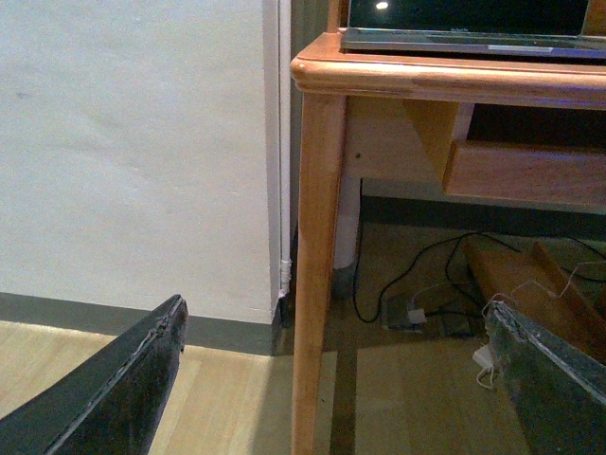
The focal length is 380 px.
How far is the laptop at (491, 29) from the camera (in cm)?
49.7
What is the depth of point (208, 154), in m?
0.695
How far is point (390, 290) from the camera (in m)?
1.215
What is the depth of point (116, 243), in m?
0.824
